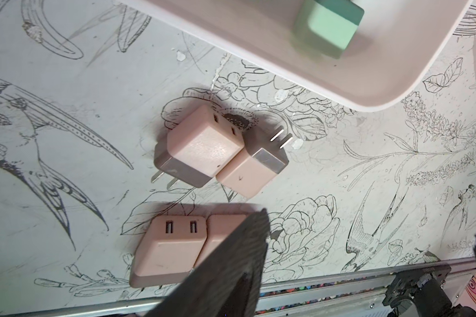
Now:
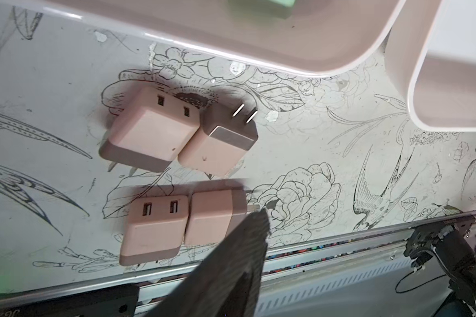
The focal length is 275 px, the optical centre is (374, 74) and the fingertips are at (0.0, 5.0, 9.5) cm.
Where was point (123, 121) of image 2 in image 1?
[183, 134]
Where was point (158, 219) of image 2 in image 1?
[180, 238]
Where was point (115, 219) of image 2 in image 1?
[131, 236]
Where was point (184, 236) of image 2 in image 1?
[197, 259]
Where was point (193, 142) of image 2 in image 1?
[235, 161]
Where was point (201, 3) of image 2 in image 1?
[275, 37]
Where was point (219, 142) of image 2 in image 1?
[257, 163]
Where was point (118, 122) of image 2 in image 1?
[175, 134]
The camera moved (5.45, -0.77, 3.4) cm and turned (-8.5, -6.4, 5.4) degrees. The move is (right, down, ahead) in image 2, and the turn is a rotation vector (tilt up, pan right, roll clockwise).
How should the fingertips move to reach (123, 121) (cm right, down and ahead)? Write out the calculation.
Same point in image 1: (183, 134)
Lens distortion: small
With the camera's turn undone = (183, 134) rotated by (8.5, 6.4, -5.4) degrees = (233, 105)
Parallax in x = 233 − 123 = 110 px
Pixels from centre = 233 − 374 = -141 px
Depth = (focal length × move right − pixels from centre × move ahead) / parallax = (275 × 5.45 − (-141) × 3.4) / 110 = (1498.75 − (-479.4)) / 110 = 1978.15 / 110 = 18.0 cm
Right of the camera ≈ -16.4 cm
Down from the camera ≈ 2.9 cm
Offset = (right, down, depth) − fingertips = (-16.4, 2.9, 18.0) − (0.0, 5.0, 9.5) = (-16.4, -2.1, 8.5) cm
Would the fingertips close on that exact spot? no
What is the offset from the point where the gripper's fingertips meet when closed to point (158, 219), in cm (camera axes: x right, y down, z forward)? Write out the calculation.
Same point in image 1: (180, 238)
Lens distortion: small
With the camera's turn undone = (180, 238) rotated by (8.5, 6.4, -5.4) degrees = (247, 192)
Parallax in x = 247 − 158 = 89 px
Pixels from centre = 247 − 374 = -127 px
Depth = (focal length × move right − pixels from centre × move ahead) / parallax = (275 × 5.45 − (-127) × 3.4) / 89 = (1498.75 − (-431.8)) / 89 = 1930.55 / 89 = 21.7 cm
Right of the camera ≈ -17.0 cm
Down from the camera ≈ 10.8 cm
Offset = (right, down, depth) − fingertips = (-17.0, 10.8, 21.7) − (0.0, 5.0, 9.5) = (-17.0, 5.8, 12.2) cm
Would the fingertips close on that exact spot? no
